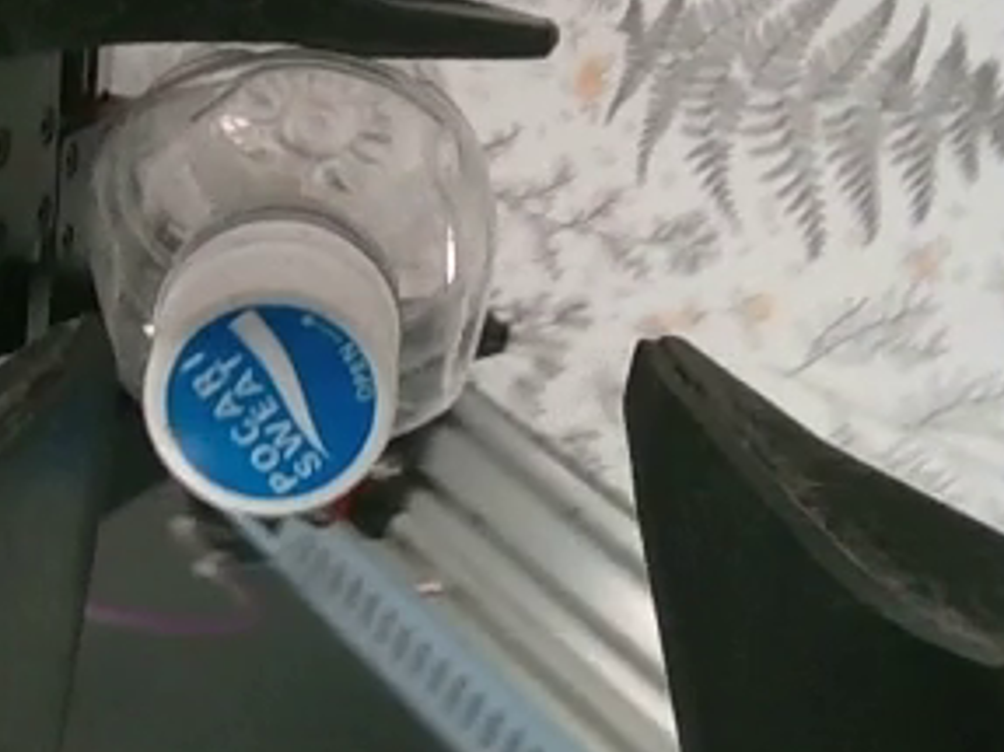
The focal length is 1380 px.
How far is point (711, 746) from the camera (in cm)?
11.1
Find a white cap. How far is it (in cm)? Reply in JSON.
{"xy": [274, 376], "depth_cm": 15.6}
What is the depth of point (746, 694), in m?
0.100
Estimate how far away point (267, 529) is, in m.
0.641
